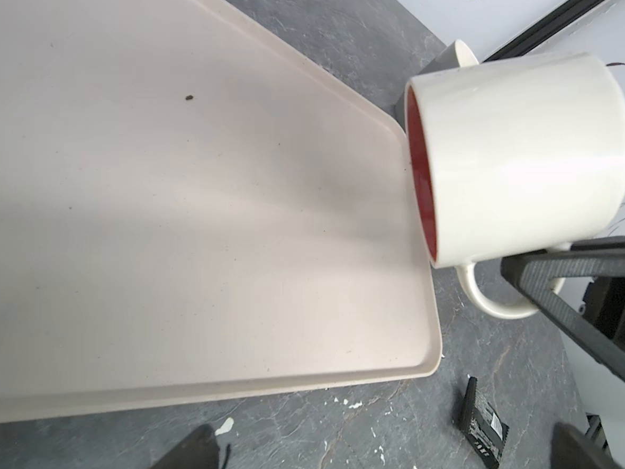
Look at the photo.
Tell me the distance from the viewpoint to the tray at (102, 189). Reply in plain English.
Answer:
The tray at (102, 189) sits 212 mm from the camera.
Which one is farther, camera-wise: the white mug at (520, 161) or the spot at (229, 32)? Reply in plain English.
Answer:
Checking the white mug at (520, 161) against the spot at (229, 32), the farther from the camera turns out to be the spot at (229, 32).
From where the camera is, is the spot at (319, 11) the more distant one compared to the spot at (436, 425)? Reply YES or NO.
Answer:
YES
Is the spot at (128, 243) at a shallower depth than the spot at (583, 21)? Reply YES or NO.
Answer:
YES
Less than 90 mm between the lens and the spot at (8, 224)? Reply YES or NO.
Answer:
NO
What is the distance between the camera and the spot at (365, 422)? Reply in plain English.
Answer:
Along the camera's viewing axis, the spot at (365, 422) is 263 mm out.
